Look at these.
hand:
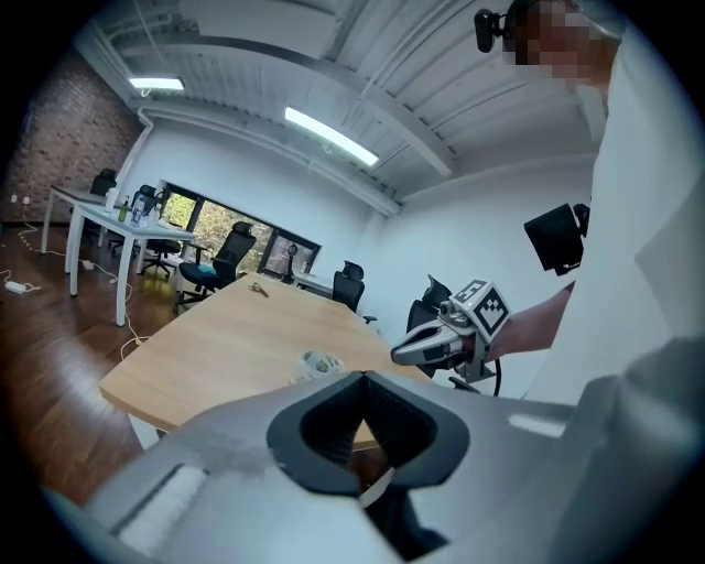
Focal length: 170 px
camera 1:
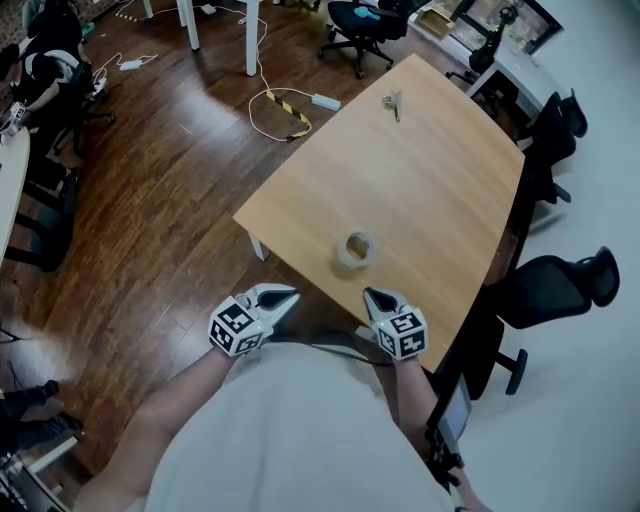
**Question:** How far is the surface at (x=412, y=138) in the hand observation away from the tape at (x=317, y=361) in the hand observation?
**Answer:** about 215 cm

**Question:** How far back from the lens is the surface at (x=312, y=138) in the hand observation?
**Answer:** about 222 cm

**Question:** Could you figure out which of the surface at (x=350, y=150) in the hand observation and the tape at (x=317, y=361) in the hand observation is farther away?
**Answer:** the surface at (x=350, y=150) in the hand observation

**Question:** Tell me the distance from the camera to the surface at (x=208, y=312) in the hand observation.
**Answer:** about 37 cm

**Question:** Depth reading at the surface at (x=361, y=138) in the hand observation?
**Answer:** about 197 cm

